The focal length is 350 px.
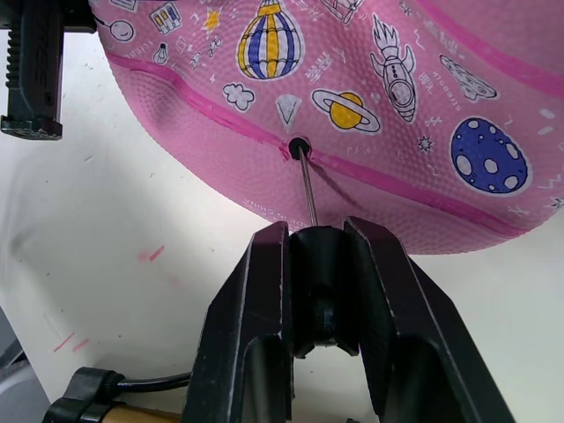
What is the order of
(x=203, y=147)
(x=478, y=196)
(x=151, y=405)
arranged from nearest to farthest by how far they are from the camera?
(x=478, y=196), (x=203, y=147), (x=151, y=405)

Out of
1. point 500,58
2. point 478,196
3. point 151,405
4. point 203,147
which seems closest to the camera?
point 500,58

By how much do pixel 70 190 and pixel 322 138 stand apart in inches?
9.40

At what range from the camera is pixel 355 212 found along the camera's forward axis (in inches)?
4.65

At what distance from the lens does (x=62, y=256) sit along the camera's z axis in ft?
0.865

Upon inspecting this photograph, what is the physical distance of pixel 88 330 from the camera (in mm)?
249

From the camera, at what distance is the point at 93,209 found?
10.25 inches

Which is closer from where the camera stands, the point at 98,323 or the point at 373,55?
the point at 373,55

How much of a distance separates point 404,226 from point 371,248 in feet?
0.144

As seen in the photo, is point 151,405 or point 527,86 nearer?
point 527,86

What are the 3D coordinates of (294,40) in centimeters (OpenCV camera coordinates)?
(0.4, -5.1, 10.5)

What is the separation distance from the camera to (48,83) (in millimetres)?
109

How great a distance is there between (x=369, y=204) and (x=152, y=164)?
18.5cm

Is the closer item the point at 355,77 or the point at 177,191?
the point at 355,77

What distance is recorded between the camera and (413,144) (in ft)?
0.335

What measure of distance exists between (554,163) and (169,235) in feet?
0.705

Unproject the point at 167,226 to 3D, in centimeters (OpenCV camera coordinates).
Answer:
(-8.0, 1.3, 24.0)

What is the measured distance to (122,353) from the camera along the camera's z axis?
0.785 ft

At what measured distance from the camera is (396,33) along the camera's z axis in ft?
0.303

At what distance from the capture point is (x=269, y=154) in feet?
0.408

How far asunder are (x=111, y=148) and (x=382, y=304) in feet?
0.839

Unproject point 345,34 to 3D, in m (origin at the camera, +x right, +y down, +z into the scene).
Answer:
(0.018, -0.050, 0.100)

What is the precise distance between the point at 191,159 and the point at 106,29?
5.5 centimetres
